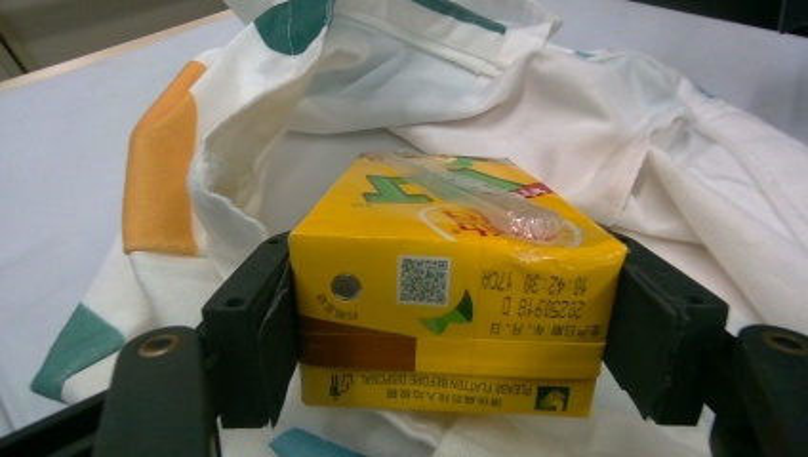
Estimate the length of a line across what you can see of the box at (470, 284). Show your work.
Actual size ≈ 5.8 cm
Endpoints: (294, 277), (614, 290)
Size in pixels = √((614 − 294)² + (290 − 277)²) = 320 px
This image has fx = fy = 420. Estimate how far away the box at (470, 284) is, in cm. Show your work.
Distance from the camera = focal length × actual size ÷ size in pixels = 420 × 5.8 ÷ 320 = 7.6 cm
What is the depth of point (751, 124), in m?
0.196
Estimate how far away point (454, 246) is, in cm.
7.2
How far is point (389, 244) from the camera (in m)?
0.073
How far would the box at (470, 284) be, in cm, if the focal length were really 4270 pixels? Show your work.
Distance from the camera = focal length × actual size ÷ size in pixels = 4270 × 5.8 ÷ 320 = 77.4 cm
